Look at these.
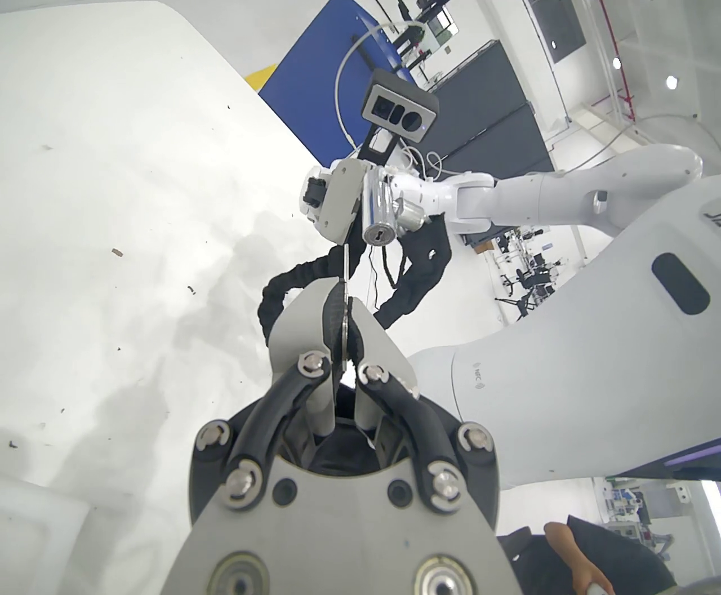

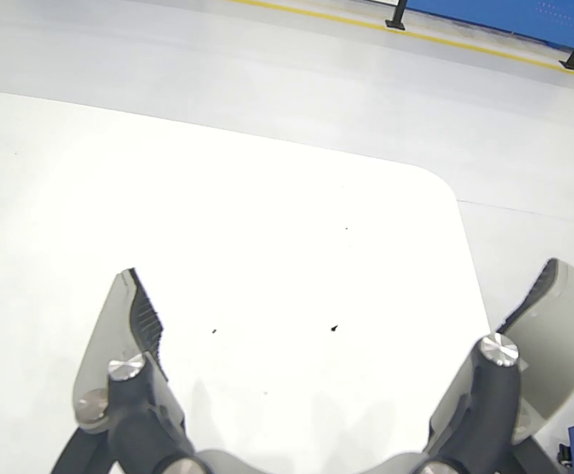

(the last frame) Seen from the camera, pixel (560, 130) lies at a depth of 175.9 centimetres.
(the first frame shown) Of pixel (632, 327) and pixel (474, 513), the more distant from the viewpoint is pixel (632, 327).
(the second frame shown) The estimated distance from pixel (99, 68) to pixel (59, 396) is 181.1 centimetres.
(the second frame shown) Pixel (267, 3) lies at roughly 236.7 centimetres from the camera.
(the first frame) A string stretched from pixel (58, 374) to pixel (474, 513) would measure 30.6 centimetres.
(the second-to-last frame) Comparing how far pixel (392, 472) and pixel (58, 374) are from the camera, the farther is pixel (58, 374).
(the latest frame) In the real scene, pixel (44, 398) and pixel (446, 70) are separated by 242.4 centimetres, point to point.
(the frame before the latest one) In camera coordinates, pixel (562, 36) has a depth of 393.8 centimetres.
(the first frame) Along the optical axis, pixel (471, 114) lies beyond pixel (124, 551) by 323.7 centimetres.
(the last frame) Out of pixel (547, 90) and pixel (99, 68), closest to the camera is pixel (99, 68).
